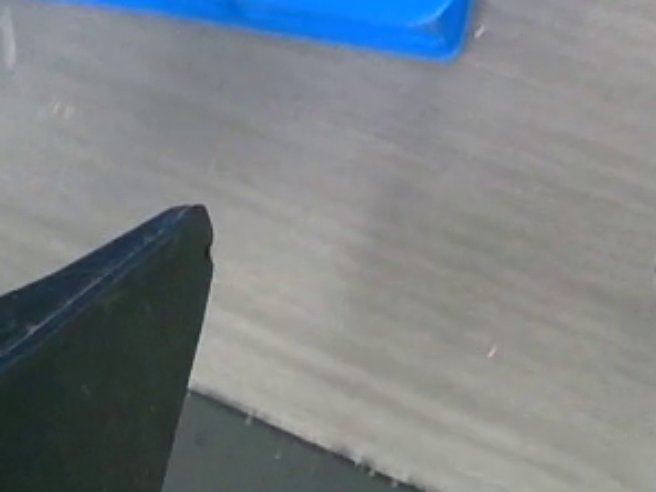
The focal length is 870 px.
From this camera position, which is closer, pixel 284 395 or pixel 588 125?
pixel 588 125

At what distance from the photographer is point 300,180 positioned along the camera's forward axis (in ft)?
1.147

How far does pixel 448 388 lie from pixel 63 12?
0.222 metres

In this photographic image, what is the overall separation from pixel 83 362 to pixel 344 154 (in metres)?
0.246

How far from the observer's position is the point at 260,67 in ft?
1.157

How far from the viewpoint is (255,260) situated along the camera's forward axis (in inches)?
13.97

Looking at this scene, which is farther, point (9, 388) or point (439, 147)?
point (439, 147)

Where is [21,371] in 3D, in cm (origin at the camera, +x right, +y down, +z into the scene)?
(-3.0, 1.2, 9.2)

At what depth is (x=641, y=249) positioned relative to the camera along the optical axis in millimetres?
319

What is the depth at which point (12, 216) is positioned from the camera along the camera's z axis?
1.245 ft

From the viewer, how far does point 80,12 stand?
37.1 cm

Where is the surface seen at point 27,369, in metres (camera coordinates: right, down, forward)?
(-0.030, 0.012, 0.093)

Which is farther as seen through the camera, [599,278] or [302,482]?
[302,482]

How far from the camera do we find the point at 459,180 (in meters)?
0.335

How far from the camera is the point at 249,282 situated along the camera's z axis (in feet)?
1.167

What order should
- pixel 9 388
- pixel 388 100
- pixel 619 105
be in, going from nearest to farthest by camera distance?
pixel 9 388 < pixel 619 105 < pixel 388 100

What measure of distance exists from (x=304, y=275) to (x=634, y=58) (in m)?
0.154

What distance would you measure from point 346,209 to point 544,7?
0.111m

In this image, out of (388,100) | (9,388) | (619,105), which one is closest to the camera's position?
(9,388)

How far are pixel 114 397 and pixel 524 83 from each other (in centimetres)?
24.9

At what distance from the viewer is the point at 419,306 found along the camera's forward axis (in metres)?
0.340

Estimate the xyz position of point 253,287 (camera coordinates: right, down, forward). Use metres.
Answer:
(-0.028, 0.015, 0.355)
